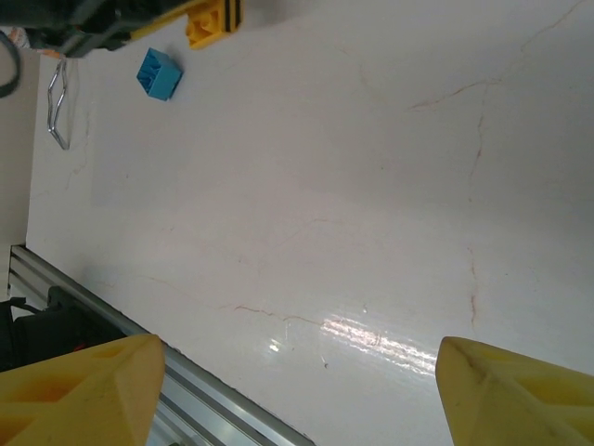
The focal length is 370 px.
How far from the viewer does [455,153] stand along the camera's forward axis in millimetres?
186

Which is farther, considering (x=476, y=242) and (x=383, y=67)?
(x=383, y=67)

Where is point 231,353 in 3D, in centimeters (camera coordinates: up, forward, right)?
(-10.3, 28.8, -5.0)

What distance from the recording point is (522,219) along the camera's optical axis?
0.167 metres

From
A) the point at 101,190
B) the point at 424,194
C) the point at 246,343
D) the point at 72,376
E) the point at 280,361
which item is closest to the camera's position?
the point at 72,376

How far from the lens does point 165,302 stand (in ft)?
1.134

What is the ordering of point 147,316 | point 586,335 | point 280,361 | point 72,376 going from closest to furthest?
point 72,376, point 586,335, point 280,361, point 147,316

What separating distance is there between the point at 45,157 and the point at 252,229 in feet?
1.495

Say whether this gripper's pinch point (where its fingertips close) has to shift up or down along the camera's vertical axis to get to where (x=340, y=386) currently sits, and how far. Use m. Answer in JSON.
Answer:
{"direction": "down", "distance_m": 0.068}

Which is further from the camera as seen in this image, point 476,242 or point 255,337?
point 255,337

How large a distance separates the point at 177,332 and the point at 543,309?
28.5 centimetres

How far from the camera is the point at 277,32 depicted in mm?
262

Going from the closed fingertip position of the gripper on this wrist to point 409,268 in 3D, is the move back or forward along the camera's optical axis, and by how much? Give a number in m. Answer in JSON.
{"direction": "forward", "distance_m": 0.106}

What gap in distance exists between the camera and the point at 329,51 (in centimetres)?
23.5

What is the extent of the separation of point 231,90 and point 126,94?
175 mm

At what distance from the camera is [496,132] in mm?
174

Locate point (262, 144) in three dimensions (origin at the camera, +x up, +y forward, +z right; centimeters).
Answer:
(5.8, 27.0, -2.4)

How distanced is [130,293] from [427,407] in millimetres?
314

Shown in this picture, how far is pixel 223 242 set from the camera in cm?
29.5

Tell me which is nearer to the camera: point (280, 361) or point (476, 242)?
point (476, 242)

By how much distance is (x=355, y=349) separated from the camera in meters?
0.220

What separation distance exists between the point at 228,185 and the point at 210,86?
89 millimetres

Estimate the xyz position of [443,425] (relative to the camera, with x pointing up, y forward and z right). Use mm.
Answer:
(-105, 187, 77)

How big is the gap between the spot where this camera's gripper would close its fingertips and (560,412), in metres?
0.055

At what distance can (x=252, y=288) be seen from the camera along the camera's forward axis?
0.274m

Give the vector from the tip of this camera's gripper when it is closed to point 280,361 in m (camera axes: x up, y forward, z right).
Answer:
(-0.064, 0.162, -0.012)

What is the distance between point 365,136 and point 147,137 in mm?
249
